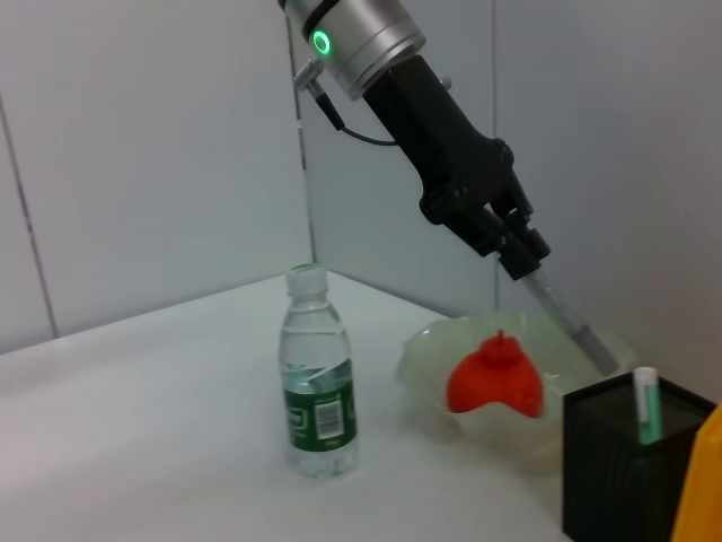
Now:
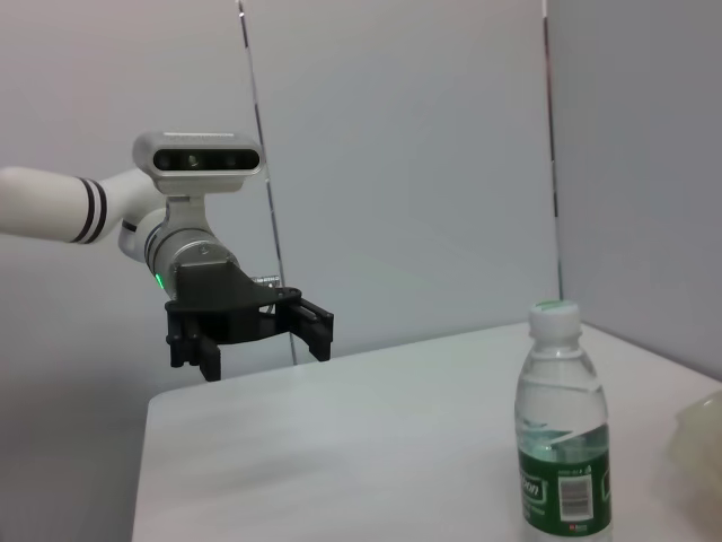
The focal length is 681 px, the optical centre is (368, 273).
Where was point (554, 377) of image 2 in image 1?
[309, 326]
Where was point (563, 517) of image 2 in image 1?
[321, 436]
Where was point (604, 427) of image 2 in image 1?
[348, 361]
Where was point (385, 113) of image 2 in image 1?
[134, 80]
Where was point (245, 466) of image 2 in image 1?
[20, 441]
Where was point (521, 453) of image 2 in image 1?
[286, 391]
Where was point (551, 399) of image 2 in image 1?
[307, 344]
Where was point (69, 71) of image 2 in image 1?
out of view
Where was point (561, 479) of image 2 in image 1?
[317, 406]
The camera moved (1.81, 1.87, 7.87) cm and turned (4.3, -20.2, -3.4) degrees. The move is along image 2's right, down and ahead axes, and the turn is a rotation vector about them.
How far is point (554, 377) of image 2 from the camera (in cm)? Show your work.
Match in image 1: (309, 326)
Lens distortion: small
Without the rotation = (309, 326) rotated by (-4.3, 20.2, 3.4) degrees = (549, 384)
Parallax in y = 384 - 377 = 7 px, too small to triangulate
Depth by eye ≈ 44.1 cm
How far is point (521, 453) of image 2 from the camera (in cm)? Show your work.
Match in image 1: (286, 391)
Lens distortion: small
Without the rotation = (286, 391) rotated by (-4.3, 20.2, 3.4) degrees = (521, 450)
Parallax in y = 450 - 453 = -3 px, too small to triangulate
Depth by eye ≈ 46.1 cm
